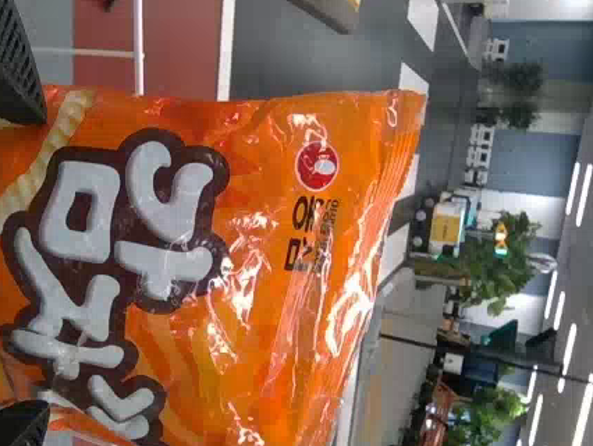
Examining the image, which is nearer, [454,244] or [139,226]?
[139,226]

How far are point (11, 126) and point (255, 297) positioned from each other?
95mm

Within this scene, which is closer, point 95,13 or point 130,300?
point 130,300

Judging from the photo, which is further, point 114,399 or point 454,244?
point 454,244

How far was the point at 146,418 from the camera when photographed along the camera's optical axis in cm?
16.5

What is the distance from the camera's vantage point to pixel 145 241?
0.162 m

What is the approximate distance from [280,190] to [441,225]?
724.4 cm

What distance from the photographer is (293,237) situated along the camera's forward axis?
17.1 centimetres

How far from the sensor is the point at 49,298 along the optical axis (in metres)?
0.163

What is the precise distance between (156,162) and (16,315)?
0.065m

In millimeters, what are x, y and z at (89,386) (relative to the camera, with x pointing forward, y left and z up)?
(163, 64, -51)

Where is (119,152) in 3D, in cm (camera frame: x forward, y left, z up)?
(16.5, 5.4, 2.1)

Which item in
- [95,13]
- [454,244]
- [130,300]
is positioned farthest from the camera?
[454,244]

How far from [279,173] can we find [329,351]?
6.2 centimetres

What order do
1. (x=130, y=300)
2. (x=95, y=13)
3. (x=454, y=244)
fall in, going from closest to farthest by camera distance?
(x=130, y=300) < (x=95, y=13) < (x=454, y=244)

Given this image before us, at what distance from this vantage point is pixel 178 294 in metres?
0.161

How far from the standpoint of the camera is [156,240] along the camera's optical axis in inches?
6.35

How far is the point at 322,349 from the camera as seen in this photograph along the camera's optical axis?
0.181m

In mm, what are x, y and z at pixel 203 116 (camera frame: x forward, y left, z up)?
(170, 29, 33)

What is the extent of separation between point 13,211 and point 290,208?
0.086m

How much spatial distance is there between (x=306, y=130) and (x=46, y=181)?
0.082 m

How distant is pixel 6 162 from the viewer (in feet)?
0.551

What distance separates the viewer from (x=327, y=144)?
17.4 cm
